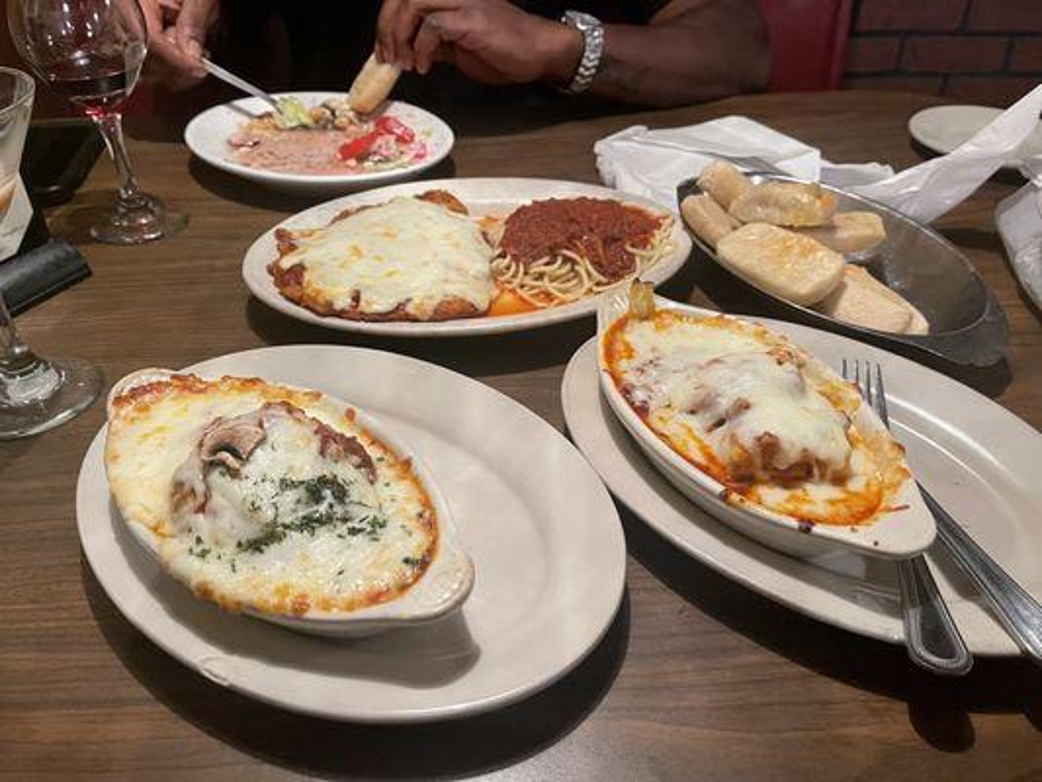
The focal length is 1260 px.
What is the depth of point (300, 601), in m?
0.608
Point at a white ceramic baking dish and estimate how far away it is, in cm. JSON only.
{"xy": [761, 519], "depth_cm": 66.3}
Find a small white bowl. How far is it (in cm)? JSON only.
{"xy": [390, 612], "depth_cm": 59.4}
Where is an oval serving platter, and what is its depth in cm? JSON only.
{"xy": [908, 278], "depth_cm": 99.9}
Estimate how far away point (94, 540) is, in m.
0.666
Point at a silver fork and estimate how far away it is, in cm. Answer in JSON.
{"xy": [917, 579], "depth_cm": 66.1}
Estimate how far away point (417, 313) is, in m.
0.882
